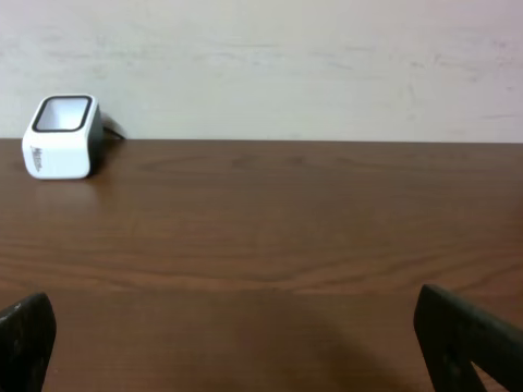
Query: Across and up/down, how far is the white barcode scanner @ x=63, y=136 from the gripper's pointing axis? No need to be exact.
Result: Left 22 centimetres; down 5 centimetres.
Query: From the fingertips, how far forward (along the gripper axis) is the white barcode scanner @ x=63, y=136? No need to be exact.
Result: About 37 centimetres.
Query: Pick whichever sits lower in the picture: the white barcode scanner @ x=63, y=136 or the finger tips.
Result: The finger tips.
